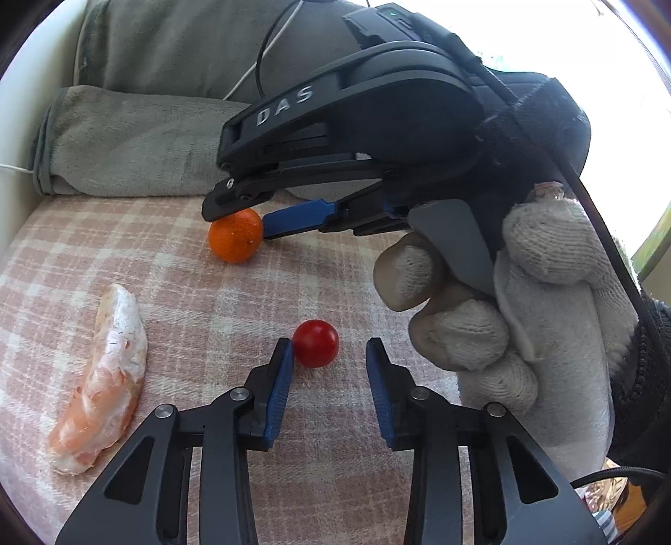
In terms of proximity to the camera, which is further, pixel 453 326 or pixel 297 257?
pixel 297 257

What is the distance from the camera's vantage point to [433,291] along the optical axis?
8.2 cm

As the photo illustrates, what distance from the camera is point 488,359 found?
64 millimetres

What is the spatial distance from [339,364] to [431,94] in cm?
13.1

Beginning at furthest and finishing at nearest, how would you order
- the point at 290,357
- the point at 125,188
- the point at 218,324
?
1. the point at 125,188
2. the point at 218,324
3. the point at 290,357

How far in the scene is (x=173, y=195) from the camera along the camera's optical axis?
17.4 cm

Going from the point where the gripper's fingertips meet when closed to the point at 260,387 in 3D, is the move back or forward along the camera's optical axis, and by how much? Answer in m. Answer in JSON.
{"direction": "back", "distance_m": 0.048}

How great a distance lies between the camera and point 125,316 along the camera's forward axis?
0.298ft

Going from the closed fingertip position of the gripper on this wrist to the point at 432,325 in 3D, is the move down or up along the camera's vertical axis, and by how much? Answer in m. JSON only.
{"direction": "up", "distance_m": 0.020}

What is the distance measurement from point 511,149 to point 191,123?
220 mm

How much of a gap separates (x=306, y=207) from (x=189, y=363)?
0.11 m

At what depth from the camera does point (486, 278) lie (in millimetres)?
67

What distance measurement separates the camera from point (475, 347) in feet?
0.22

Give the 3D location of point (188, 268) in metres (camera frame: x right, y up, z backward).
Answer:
(-0.088, 0.007, -0.142)

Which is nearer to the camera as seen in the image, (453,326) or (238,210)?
(453,326)

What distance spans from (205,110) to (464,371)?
0.24m

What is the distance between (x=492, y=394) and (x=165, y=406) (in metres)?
0.11

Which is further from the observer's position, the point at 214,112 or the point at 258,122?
the point at 214,112

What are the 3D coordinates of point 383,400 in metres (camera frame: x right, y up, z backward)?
(0.018, -0.041, -0.079)

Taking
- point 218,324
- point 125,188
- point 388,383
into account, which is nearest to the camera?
point 388,383

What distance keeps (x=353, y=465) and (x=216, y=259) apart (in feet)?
0.47

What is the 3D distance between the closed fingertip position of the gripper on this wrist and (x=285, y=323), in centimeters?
3.0

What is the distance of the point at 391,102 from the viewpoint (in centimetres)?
4.9

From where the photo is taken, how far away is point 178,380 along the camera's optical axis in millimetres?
101

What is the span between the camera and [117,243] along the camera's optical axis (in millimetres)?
130

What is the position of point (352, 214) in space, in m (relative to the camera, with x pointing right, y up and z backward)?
(0.012, 0.036, -0.142)

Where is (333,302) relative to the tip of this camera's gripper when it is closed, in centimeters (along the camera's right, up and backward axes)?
(0.2, 2.0, -3.5)
